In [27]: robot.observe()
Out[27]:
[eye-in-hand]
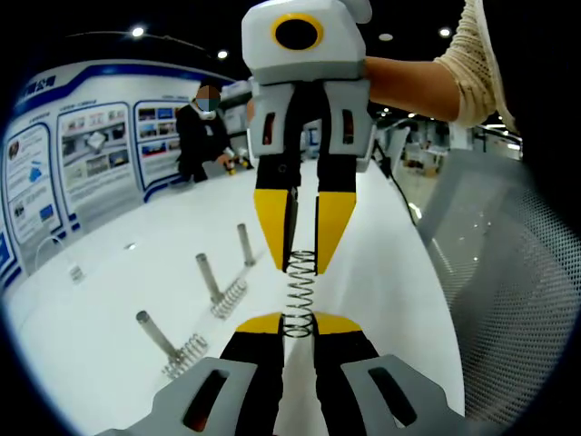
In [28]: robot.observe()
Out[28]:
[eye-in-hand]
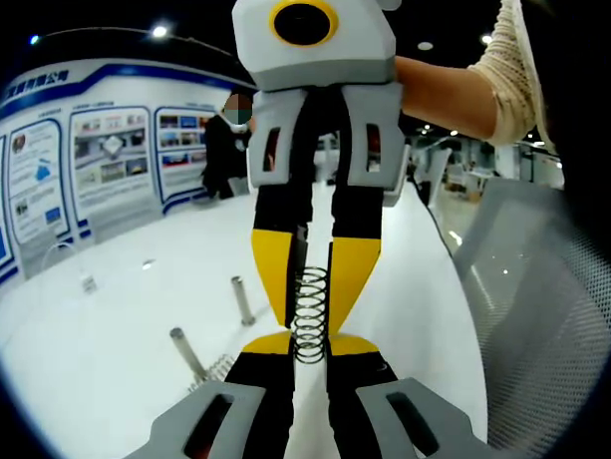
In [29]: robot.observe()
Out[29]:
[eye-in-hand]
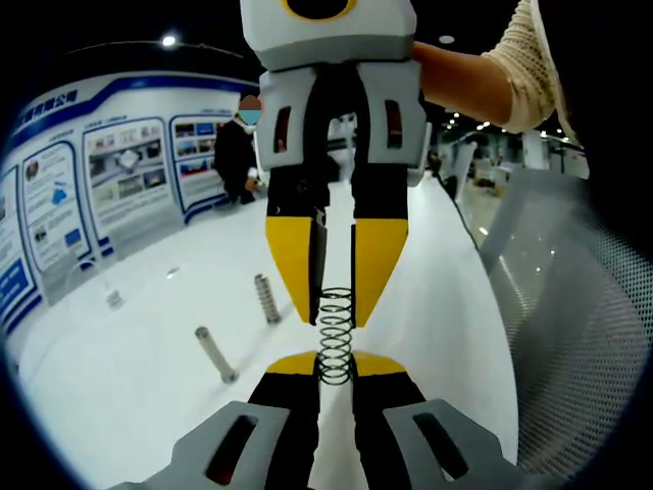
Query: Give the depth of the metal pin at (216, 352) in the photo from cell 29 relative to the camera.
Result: Along the camera's viewing axis, the metal pin at (216, 352) in the photo from cell 29 is 14.1 centimeters out.
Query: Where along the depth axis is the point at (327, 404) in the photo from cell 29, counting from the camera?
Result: The photo places the point at (327, 404) in the photo from cell 29 at a depth of 13.1 centimeters.
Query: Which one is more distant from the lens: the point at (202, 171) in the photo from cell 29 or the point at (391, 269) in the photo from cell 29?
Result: Of the point at (202, 171) in the photo from cell 29 and the point at (391, 269) in the photo from cell 29, the camera is farther from the point at (202, 171) in the photo from cell 29.
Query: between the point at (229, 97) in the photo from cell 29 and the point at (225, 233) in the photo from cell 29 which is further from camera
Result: Of the point at (229, 97) in the photo from cell 29 and the point at (225, 233) in the photo from cell 29, the one farther from the camera is the point at (229, 97) in the photo from cell 29.
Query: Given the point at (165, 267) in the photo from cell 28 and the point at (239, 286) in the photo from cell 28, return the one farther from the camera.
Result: Of the point at (165, 267) in the photo from cell 28 and the point at (239, 286) in the photo from cell 28, the one sitting further away is the point at (165, 267) in the photo from cell 28.
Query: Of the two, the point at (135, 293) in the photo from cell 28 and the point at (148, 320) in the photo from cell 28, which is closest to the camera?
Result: Of the point at (135, 293) in the photo from cell 28 and the point at (148, 320) in the photo from cell 28, the camera is closer to the point at (148, 320) in the photo from cell 28.
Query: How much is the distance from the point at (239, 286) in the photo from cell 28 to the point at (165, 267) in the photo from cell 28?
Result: The Euclidean distance from the point at (239, 286) in the photo from cell 28 to the point at (165, 267) in the photo from cell 28 measures 27.8 centimeters.
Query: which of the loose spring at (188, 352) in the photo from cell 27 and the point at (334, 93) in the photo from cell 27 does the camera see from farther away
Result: Checking the loose spring at (188, 352) in the photo from cell 27 against the point at (334, 93) in the photo from cell 27, the farther from the camera turns out to be the loose spring at (188, 352) in the photo from cell 27.
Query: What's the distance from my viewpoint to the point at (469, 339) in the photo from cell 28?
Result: The camera sees the point at (469, 339) in the photo from cell 28 at a depth of 14.3 centimeters.
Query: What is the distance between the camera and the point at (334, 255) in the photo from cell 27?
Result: The point at (334, 255) in the photo from cell 27 is at a depth of 26.0 centimeters.
